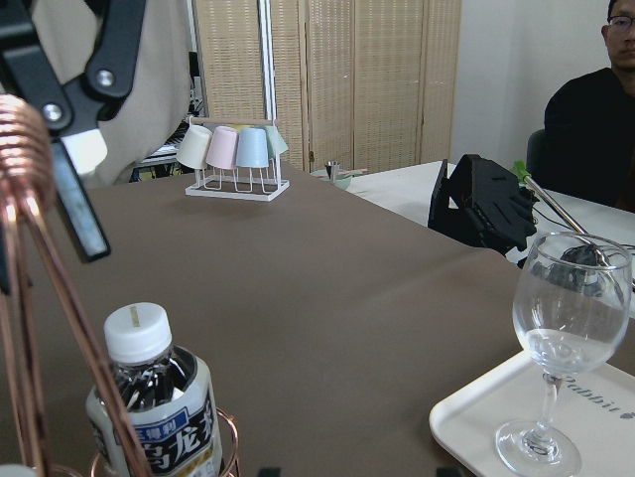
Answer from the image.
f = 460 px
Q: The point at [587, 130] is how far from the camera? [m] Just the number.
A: 1.388
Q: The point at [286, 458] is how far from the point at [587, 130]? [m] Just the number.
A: 1.395
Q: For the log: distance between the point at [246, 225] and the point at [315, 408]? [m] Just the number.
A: 0.532
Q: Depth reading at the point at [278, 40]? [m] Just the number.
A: 1.743
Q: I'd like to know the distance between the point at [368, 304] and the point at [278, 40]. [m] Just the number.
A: 1.407
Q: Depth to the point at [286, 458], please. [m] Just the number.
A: 0.407
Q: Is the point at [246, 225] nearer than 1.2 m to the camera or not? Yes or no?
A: yes
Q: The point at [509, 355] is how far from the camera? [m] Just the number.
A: 0.529
